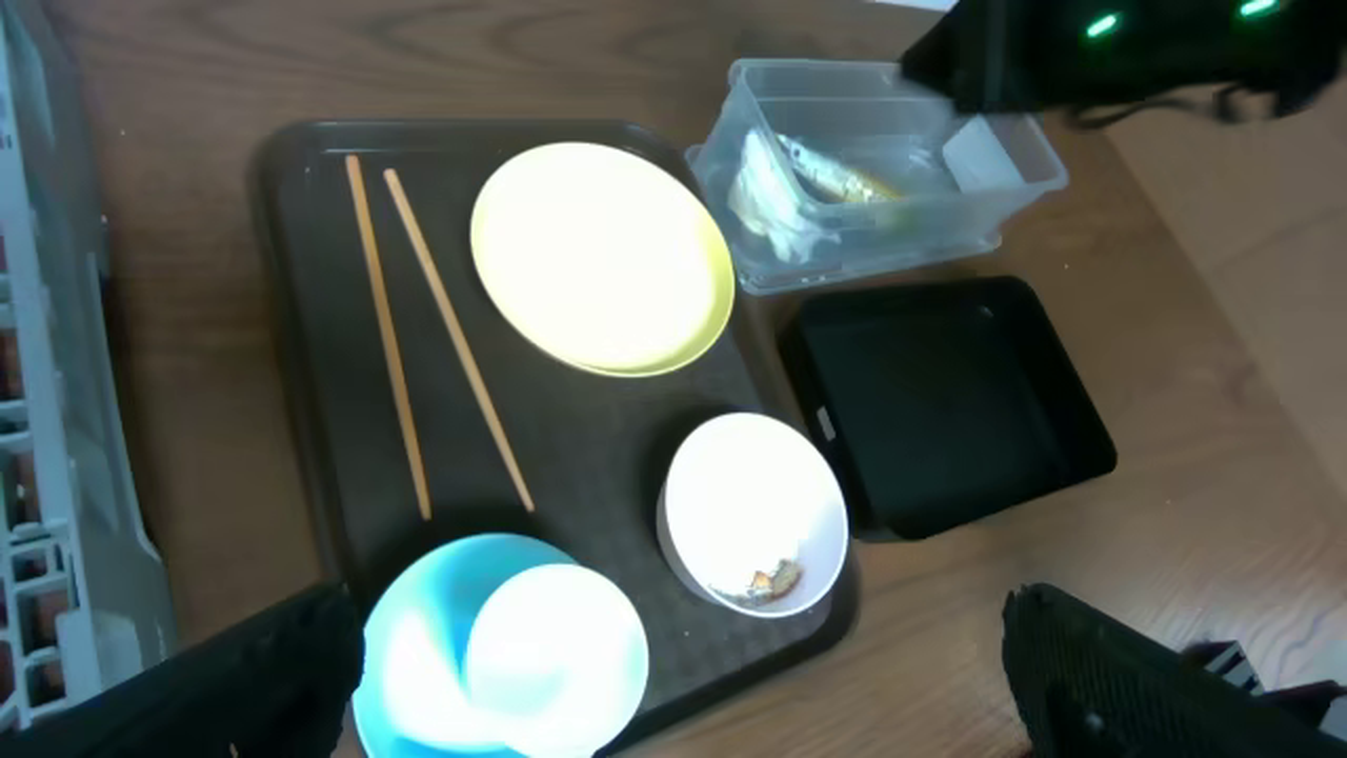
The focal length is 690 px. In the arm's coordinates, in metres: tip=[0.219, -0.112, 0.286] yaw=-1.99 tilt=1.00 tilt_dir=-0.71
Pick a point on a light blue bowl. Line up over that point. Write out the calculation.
Light blue bowl: at (417, 723)
Spot straight below the gripper: (458, 694)
Error right in the image ~ -0.009 m
Error up in the image ~ -0.010 m
Image right, in the arm's axes = (cos(yaw), sin(yaw)) = (cos(-1.99), sin(-1.99)) = (-0.407, -0.913)
Image up, in the arm's axes = (-sin(yaw), cos(yaw)) = (0.913, -0.407)
Move = error right * image right + error up * image up = -0.009 * (-0.407, -0.913) + (-0.010) * (0.913, -0.407) = (-0.005, 0.012) m
Target = tip + move = (0.219, -0.112) + (-0.005, 0.012) = (0.214, -0.100) m
Distance to move = sqrt((-0.005)**2 + 0.012**2) = 0.013 m
Lined up already (within 0.02 m)? 0.013 < 0.02, so yes
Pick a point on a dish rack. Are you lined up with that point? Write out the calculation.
Dish rack: at (87, 609)
Spot straight below the gripper: (458, 694)
Error right in the image ~ -0.123 m
Error up in the image ~ 0.021 m
Image right, in the arm's axes = (cos(yaw), sin(yaw)) = (cos(-1.99), sin(-1.99)) = (-0.407, -0.913)
Image up, in the arm's axes = (-sin(yaw), cos(yaw)) = (0.913, -0.407)
Move = error right * image right + error up * image up = -0.123 * (-0.407, -0.913) + 0.021 * (0.913, -0.407) = (0.069, 0.104) m
Target = tip + move = (0.219, -0.112) + (0.069, 0.104) = (0.288, -0.008) m
Distance to move = sqrt(0.069**2 + 0.104**2) = 0.125 m
Lined up (within 0.02 m)? 0.125 >= 0.02, so no
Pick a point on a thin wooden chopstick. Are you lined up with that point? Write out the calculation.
Thin wooden chopstick: at (390, 175)
Spot straight below the gripper: (458, 694)
Error right in the image ~ -0.079 m
Error up in the image ~ 0.306 m
Image right, in the arm's axes = (cos(yaw), sin(yaw)) = (cos(-1.99), sin(-1.99)) = (-0.407, -0.913)
Image up, in the arm's axes = (-sin(yaw), cos(yaw)) = (0.913, -0.407)
Move = error right * image right + error up * image up = -0.079 * (-0.407, -0.913) + 0.306 * (0.913, -0.407) = (0.312, -0.052) m
Target = tip + move = (0.219, -0.112) + (0.312, -0.052) = (0.531, -0.164) m
Distance to move = sqrt(0.312**2 + (-0.052)**2) = 0.316 m
Lined up (within 0.02 m)? 0.316 >= 0.02, so no
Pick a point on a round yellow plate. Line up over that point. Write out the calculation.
Round yellow plate: at (600, 253)
Spot straight below the gripper: (458, 694)
Error right in the image ~ 0.063 m
Error up in the image ~ 0.285 m
Image right, in the arm's axes = (cos(yaw), sin(yaw)) = (cos(-1.99), sin(-1.99)) = (-0.407, -0.913)
Image up, in the arm's axes = (-sin(yaw), cos(yaw)) = (0.913, -0.407)
Move = error right * image right + error up * image up = 0.063 * (-0.407, -0.913) + 0.285 * (0.913, -0.407) = (0.235, -0.174) m
Target = tip + move = (0.219, -0.112) + (0.235, -0.174) = (0.454, -0.286) m
Distance to move = sqrt(0.235**2 + (-0.174)**2) = 0.292 m
Lined up already (within 0.02 m)? 0.292 >= 0.02, so no
